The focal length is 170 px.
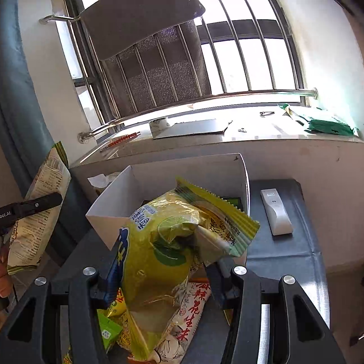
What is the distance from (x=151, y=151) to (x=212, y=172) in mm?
214

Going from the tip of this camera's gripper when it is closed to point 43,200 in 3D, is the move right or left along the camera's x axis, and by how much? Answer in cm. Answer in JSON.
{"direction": "left", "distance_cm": 16.0}

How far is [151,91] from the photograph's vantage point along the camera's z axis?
845 millimetres

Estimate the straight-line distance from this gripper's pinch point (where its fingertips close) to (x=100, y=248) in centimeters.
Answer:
32.2

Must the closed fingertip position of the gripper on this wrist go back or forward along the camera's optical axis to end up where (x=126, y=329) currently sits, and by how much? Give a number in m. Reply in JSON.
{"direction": "forward", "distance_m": 0.030}

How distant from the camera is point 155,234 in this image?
8.6 centimetres

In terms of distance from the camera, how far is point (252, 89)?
0.701 metres

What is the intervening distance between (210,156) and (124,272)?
1.099 feet

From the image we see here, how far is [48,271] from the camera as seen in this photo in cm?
72.6

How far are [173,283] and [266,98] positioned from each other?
3.221ft

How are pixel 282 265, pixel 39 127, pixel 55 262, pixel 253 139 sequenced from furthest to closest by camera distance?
1. pixel 55 262
2. pixel 39 127
3. pixel 253 139
4. pixel 282 265

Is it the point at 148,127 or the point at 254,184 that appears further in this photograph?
the point at 148,127

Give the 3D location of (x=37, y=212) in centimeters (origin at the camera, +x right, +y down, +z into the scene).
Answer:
(-17.6, 3.4, 15.5)

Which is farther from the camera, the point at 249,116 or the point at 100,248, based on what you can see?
the point at 249,116

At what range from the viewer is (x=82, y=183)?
684 mm

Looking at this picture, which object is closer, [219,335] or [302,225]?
[219,335]

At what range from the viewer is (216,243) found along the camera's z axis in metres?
0.081

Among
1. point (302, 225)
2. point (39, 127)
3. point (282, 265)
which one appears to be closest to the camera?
point (282, 265)

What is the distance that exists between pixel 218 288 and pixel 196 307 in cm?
16.3

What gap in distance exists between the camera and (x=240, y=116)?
0.667m

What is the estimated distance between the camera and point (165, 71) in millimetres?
760

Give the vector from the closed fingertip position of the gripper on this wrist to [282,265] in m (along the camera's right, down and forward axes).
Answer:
(0.192, 0.093, 0.109)

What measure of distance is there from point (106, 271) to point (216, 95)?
86.5 cm

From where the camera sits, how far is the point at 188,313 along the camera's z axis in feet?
0.588

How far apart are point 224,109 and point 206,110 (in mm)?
107

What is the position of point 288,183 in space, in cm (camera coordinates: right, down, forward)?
(30.4, 0.0, 42.1)

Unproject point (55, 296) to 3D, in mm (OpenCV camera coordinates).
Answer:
(-56, 52, 49)
